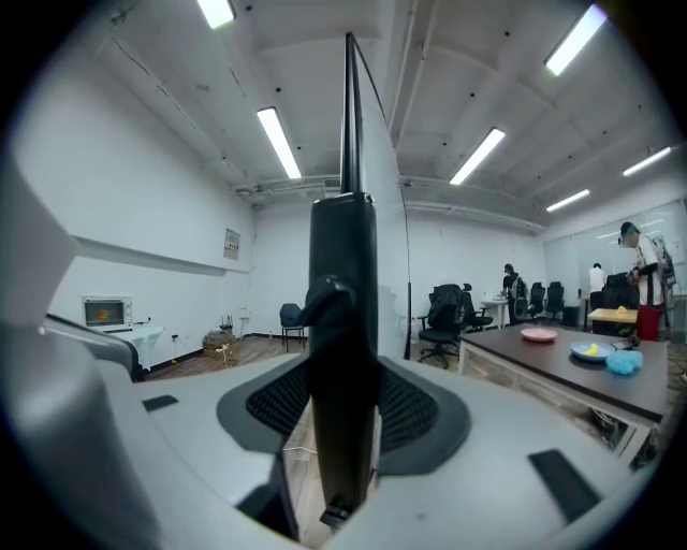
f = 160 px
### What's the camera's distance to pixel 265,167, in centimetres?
246.2

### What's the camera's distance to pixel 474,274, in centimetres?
313.8

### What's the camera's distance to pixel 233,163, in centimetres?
205.1

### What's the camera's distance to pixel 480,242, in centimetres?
318.5

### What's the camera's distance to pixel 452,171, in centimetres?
275.4

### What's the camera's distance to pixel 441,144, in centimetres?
213.9

